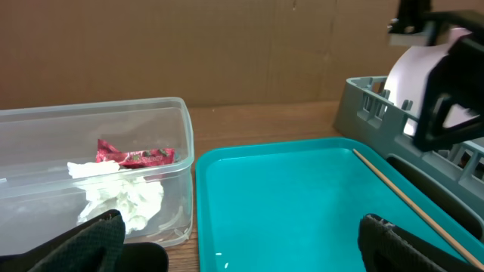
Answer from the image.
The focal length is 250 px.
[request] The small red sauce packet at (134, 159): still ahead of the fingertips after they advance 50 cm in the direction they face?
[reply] No
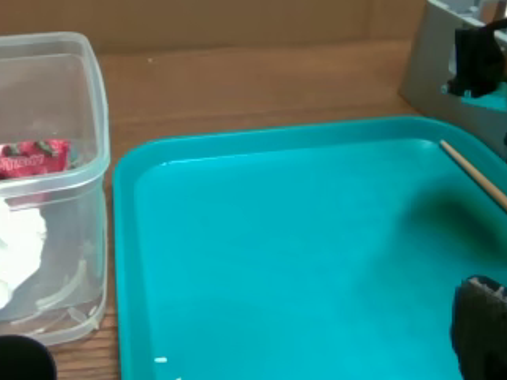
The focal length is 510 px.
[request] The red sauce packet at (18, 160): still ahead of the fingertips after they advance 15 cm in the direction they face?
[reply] Yes
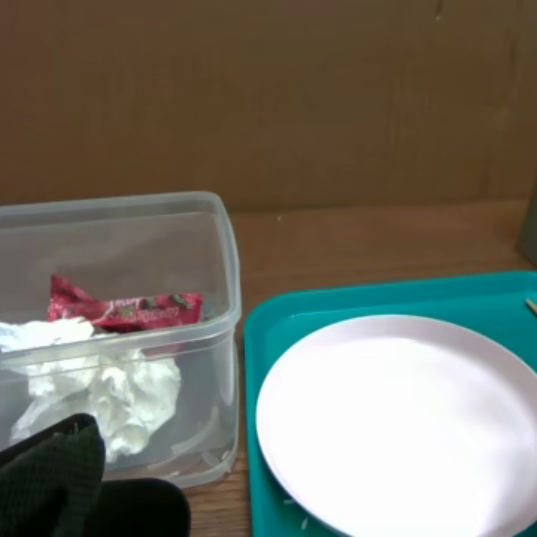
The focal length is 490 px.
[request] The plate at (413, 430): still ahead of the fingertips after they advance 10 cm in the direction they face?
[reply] Yes
